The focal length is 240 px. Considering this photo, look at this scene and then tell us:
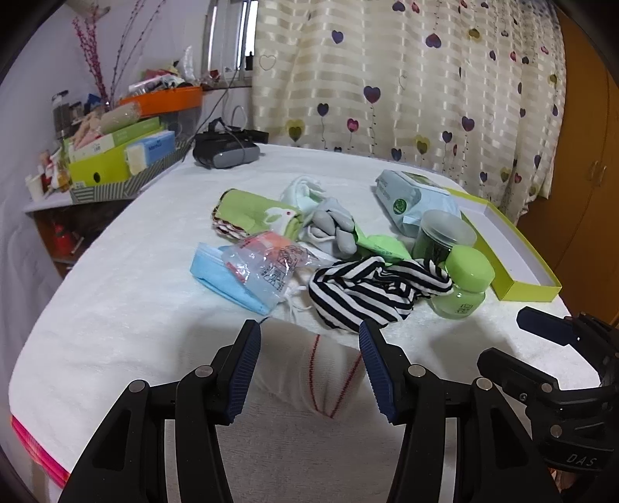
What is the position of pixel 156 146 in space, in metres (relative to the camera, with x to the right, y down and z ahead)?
(-0.348, -0.265, 0.415)

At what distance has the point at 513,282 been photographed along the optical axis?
0.207 meters

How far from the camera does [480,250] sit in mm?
275

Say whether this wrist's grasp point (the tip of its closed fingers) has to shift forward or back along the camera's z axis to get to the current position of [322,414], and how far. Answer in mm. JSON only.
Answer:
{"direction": "back", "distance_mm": 20}

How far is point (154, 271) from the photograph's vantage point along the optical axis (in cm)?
21.4

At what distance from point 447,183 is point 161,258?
67.8 cm

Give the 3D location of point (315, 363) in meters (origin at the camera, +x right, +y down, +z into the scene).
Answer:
(0.003, 0.052, 0.115)

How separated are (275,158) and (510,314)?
549mm

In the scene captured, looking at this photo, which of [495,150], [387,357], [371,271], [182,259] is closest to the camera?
[387,357]

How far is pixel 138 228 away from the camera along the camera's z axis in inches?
10.60

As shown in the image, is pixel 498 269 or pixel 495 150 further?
pixel 495 150

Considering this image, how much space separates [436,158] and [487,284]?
2.582ft

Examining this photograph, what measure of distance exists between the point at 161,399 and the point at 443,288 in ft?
0.628

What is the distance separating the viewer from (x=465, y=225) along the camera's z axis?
240 millimetres

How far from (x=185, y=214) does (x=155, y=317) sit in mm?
178

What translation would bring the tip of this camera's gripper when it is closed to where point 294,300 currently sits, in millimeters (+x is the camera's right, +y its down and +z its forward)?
(-12, -2, 73)

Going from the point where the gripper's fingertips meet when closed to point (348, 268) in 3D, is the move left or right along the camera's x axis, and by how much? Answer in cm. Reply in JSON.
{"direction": "right", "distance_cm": 3.1}

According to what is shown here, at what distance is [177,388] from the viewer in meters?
0.065

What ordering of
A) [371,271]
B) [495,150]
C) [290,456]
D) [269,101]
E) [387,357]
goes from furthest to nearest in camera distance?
1. [495,150]
2. [269,101]
3. [371,271]
4. [290,456]
5. [387,357]

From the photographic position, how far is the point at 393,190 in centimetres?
33.2

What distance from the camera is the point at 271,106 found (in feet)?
1.940

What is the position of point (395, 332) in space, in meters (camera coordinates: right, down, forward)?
(0.075, 0.060, 0.191)

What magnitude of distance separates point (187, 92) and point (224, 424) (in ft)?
2.738

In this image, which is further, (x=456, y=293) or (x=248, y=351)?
(x=456, y=293)

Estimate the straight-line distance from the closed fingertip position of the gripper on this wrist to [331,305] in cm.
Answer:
5.0

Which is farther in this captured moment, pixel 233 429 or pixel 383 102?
pixel 383 102

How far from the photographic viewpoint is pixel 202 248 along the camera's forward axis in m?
0.192
